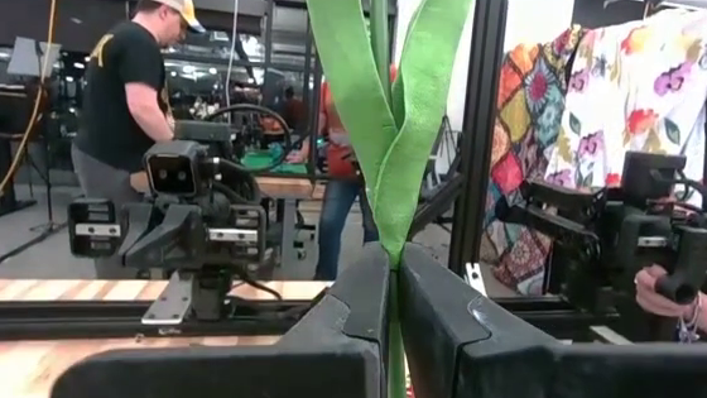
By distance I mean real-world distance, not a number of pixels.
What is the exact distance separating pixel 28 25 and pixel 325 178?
12.294 ft

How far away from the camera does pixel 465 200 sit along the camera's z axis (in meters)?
0.581

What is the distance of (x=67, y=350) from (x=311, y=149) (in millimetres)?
1527

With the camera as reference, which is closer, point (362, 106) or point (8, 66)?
point (362, 106)

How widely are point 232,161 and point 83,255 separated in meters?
0.170

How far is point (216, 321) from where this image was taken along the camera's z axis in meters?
0.563

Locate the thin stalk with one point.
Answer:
(392,292)

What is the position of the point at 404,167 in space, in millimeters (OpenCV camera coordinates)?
(13, -8, 106)

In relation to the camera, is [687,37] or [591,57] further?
[591,57]

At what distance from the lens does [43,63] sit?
3.576 metres

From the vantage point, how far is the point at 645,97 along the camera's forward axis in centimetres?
194.9

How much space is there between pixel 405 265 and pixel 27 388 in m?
0.531

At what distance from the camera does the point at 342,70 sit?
0.349 ft

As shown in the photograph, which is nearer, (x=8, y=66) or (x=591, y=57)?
(x=591, y=57)

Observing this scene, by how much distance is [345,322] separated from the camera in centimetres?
6.5

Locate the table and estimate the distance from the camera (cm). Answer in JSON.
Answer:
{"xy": [42, 291], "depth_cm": 63.7}

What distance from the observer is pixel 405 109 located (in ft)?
0.348

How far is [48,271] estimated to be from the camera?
2559mm

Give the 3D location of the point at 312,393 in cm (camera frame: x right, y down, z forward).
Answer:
(-0.4, 1.7, 3.6)
